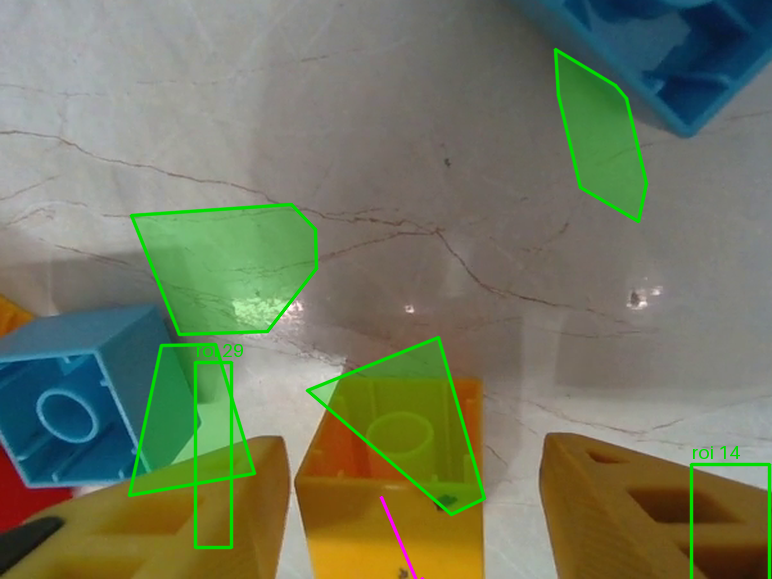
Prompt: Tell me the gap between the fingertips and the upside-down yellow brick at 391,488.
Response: 1cm

